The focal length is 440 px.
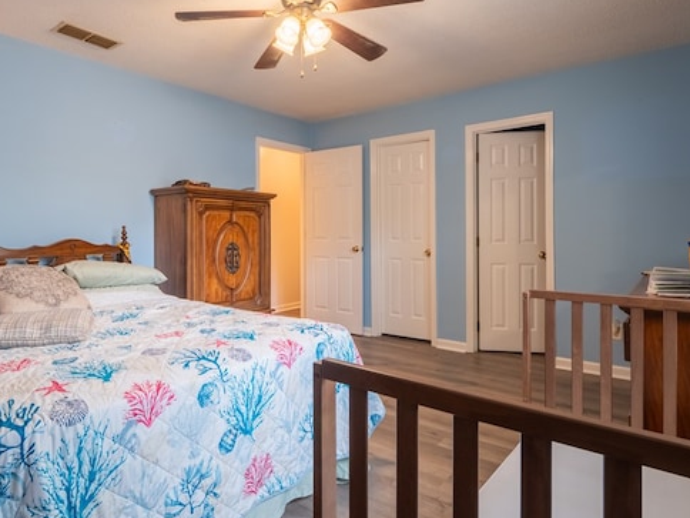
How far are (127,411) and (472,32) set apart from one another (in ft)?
9.25

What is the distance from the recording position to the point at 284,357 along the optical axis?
5.53 feet

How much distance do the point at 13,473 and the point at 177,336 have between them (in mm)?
811

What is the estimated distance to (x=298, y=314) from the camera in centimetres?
577

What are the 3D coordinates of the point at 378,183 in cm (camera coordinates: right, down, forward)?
(33, -80, 462)

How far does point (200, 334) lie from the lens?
1.79 m

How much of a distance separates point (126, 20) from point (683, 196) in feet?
12.5

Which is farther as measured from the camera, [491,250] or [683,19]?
[491,250]

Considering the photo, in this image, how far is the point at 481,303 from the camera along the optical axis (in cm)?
421

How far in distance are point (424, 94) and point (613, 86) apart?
1461 millimetres

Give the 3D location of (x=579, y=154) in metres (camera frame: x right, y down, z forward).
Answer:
(1.81, -0.82, 3.58)

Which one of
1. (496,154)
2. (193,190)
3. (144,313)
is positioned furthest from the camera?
(496,154)

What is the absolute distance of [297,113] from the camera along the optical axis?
15.0ft

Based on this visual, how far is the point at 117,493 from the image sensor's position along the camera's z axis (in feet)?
3.83

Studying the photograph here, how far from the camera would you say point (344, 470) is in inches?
80.1

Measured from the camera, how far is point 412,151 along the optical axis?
4.39 meters

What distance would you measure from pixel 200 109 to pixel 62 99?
45.7 inches

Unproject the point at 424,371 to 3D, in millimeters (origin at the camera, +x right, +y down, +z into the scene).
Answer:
(592, 857, 3526)

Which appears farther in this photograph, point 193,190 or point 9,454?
point 193,190

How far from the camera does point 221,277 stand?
347 cm

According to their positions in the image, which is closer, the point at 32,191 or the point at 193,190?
the point at 32,191

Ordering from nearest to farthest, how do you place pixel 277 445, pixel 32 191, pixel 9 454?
1. pixel 9 454
2. pixel 277 445
3. pixel 32 191

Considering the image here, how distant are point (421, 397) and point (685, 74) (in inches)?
139
